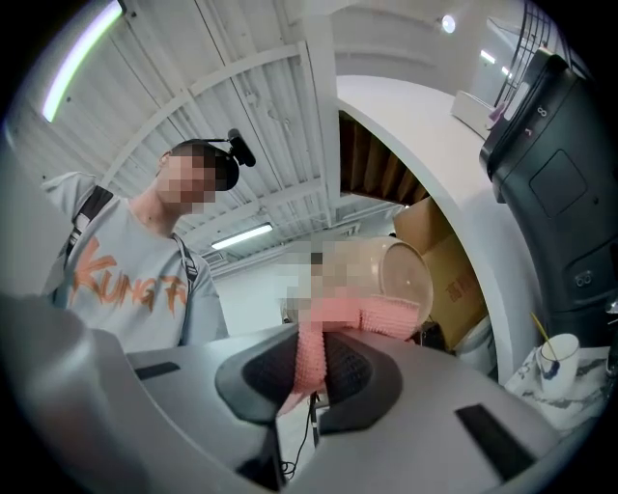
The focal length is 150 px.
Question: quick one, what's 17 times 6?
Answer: It's 102.

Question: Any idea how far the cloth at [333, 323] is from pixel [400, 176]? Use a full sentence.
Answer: The distance from the cloth at [333, 323] to pixel [400, 176] is 234 cm.

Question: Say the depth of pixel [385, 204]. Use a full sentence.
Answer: Pixel [385, 204] appears at a camera distance of 287 cm.

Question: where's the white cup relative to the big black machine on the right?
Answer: The white cup is below the front of the black machine.

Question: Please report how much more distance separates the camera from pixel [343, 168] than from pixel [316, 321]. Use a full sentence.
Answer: The front-to-back separation from pixel [316, 321] back to pixel [343, 168] is 187 cm.

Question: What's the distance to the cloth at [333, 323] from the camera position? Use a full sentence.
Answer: In camera coordinates, the cloth at [333, 323] has a depth of 10 cm.

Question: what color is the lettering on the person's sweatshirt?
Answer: The lettering is orange.

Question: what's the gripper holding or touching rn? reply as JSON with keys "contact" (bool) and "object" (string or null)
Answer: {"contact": true, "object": "cloth"}

